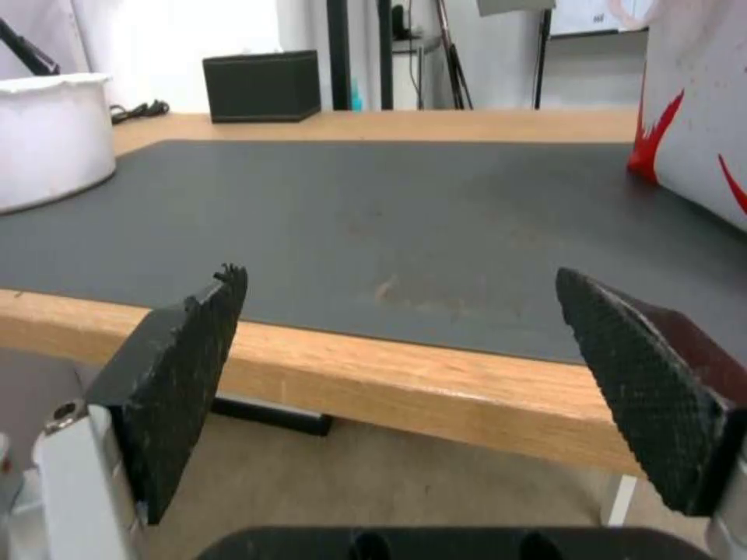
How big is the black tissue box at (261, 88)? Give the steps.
Physical size ≈ 22.3 cm
Edges: (208, 92), (319, 85)
Size in the image = √((319 − 208)² + (92 − 85)²) = 111 px
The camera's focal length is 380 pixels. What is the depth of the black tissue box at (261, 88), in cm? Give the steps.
Depth = focal length × physical size / size in the image = 380 × 22.3 / 111 = 76.3 cm
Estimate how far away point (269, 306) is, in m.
0.276
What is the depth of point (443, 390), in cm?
21.5
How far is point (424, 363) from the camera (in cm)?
22.9
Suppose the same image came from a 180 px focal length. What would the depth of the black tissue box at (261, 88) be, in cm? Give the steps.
Depth = focal length × physical size / size in the image = 180 × 22.3 / 111 = 36.2 cm
